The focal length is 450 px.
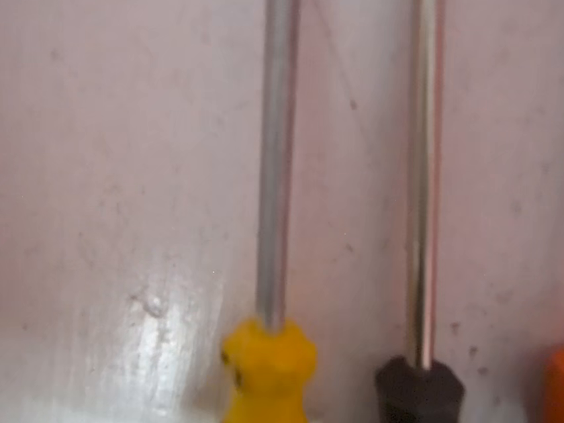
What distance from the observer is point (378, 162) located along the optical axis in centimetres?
8.1

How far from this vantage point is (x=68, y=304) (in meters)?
0.091

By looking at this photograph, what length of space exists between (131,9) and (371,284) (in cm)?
6.4

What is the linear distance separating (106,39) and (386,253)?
0.204 ft

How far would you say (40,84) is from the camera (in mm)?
79

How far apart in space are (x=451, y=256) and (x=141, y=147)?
2.41 inches

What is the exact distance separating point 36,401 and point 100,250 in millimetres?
40

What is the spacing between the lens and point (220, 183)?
8.3 centimetres

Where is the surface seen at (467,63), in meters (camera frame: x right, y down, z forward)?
(0.030, -0.023, 0.076)

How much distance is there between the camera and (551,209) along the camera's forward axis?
0.082m

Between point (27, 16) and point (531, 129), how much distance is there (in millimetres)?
88

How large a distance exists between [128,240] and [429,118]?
6.0 centimetres

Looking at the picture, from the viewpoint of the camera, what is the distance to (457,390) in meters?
0.082

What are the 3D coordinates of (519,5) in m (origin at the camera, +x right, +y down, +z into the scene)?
(0.037, -0.030, 0.074)

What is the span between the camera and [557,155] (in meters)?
0.080

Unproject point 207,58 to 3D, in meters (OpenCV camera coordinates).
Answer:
(-0.013, -0.024, 0.077)

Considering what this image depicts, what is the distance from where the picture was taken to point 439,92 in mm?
78

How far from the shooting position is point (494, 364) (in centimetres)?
9.1
